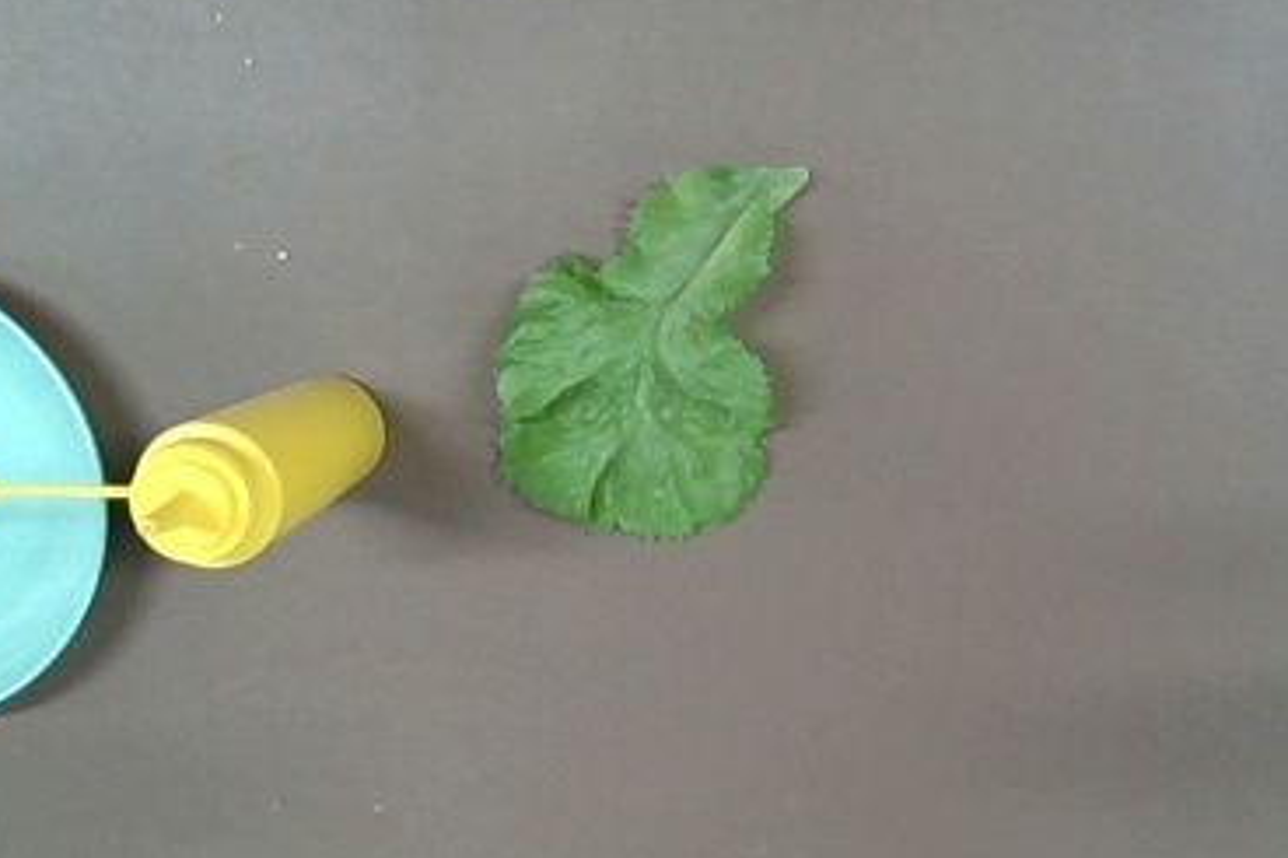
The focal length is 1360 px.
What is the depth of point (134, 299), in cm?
55.7
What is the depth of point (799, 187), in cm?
54.4
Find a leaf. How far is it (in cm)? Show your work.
Position in the image: (635, 400)
Edge pixels: (615, 529), (664, 182)
Size in pixels = sqrt((664 - 615)^2 + (529 - 182)^2) = 350 px
Actual size: about 14.4 cm
Depth = focal length * actual size / size in pixels = 1360 * 14.4 / 350 = 56.0 cm
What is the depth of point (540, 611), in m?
0.58
